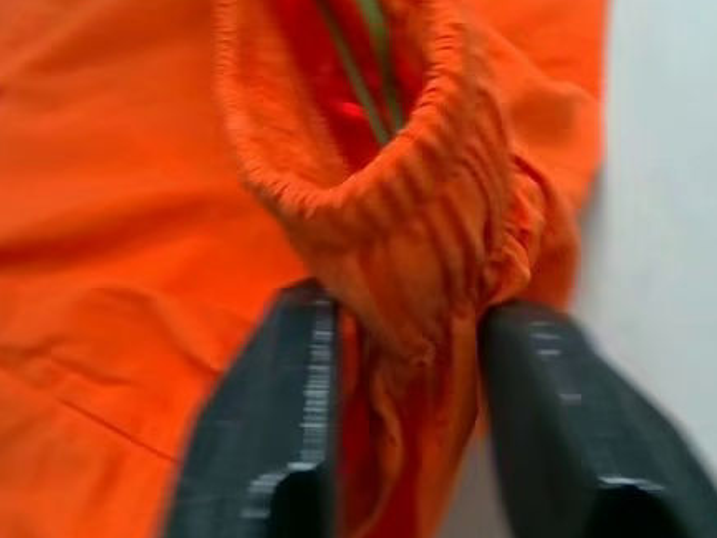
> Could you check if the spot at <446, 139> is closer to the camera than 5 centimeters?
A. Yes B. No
B. No
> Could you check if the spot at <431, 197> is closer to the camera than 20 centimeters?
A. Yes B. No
A. Yes
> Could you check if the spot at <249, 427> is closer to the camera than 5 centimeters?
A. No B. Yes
A. No
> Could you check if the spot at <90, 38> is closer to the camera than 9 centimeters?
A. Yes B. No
B. No
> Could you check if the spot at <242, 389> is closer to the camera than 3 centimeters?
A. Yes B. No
B. No
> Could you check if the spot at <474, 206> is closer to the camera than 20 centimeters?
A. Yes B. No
A. Yes
